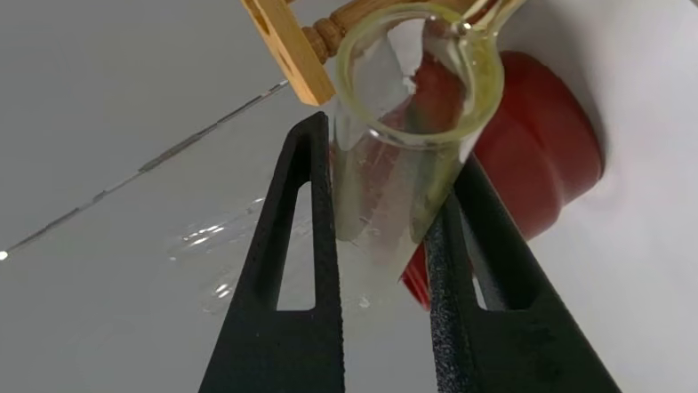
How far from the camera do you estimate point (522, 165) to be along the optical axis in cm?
21.7

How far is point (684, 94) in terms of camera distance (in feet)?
0.541

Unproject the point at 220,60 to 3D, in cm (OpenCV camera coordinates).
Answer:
(-9.2, -9.7, 40.0)

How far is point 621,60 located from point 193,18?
0.296m

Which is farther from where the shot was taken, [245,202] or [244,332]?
[245,202]

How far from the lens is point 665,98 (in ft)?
0.569

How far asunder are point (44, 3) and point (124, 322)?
23.5 centimetres

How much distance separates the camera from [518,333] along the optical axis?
8.0 cm

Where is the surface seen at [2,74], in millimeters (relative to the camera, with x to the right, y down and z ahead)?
(-234, -82, 371)

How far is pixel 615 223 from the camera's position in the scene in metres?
0.253

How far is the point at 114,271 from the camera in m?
0.419

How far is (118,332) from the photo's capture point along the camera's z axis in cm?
43.1

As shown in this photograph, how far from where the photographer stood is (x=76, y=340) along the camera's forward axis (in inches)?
16.74

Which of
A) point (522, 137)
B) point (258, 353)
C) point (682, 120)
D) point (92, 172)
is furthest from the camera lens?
point (92, 172)

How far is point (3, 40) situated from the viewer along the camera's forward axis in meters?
0.366

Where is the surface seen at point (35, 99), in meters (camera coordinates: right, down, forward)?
(-0.215, -0.067, 0.379)

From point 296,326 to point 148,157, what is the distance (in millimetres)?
354

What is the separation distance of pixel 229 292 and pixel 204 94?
0.152m

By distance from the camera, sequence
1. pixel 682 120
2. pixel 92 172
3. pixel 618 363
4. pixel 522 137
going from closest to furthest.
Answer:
pixel 682 120, pixel 522 137, pixel 618 363, pixel 92 172

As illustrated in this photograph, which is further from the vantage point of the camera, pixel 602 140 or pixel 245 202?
pixel 245 202

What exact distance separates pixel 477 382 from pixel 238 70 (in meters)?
0.362

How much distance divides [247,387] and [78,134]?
0.369m

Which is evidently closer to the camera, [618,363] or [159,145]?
[618,363]
